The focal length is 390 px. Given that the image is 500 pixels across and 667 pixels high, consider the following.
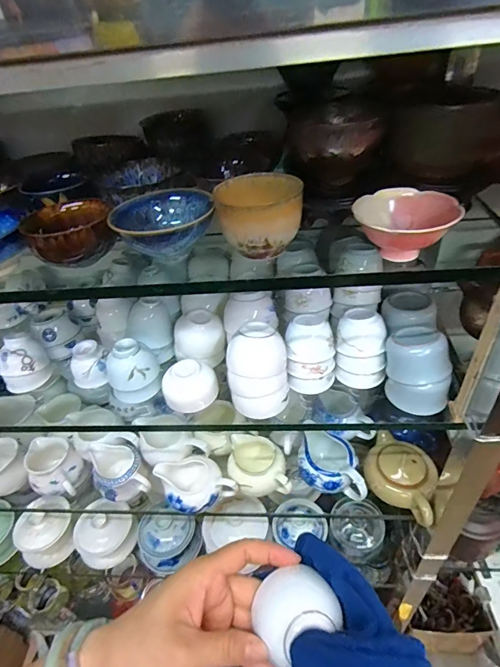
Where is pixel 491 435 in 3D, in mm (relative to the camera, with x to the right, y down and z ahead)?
(215, 90, 348)

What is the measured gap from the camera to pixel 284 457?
55.5 cm

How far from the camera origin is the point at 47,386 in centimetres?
67.4

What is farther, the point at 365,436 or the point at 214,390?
the point at 365,436

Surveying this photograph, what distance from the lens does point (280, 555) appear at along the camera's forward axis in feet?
0.994

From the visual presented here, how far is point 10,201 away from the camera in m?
0.374

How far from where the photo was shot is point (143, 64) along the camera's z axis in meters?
0.170

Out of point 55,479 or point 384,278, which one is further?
point 55,479

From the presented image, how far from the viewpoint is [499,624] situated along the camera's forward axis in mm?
767

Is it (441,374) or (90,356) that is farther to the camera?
(90,356)

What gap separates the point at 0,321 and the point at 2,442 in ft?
0.602

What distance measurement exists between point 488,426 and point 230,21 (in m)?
0.350

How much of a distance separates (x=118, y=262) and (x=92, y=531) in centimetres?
44.3

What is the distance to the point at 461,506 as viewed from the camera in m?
0.431

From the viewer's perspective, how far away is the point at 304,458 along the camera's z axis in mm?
541

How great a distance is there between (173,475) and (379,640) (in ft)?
1.188

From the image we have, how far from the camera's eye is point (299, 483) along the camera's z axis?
0.689 m

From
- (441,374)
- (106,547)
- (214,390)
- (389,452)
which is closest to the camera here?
(441,374)

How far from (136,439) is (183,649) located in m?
0.365

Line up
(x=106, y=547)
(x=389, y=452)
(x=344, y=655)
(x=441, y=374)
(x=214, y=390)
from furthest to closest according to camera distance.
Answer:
(x=106, y=547) → (x=389, y=452) → (x=214, y=390) → (x=441, y=374) → (x=344, y=655)

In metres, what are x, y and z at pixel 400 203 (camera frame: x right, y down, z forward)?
(0.119, -0.103, 0.310)

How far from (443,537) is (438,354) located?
243mm

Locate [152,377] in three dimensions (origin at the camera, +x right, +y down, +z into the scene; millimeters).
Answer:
(-112, 51, 450)
